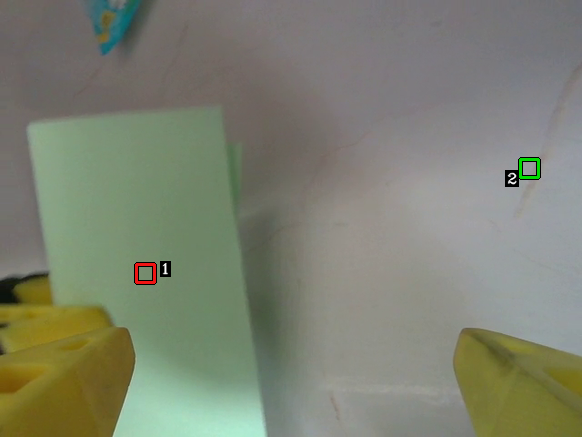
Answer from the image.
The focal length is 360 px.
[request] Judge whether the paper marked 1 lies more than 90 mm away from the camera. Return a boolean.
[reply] true
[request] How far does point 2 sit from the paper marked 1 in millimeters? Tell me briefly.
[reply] Just about 176 mm.
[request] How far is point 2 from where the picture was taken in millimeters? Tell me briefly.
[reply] Looks like 153 mm.
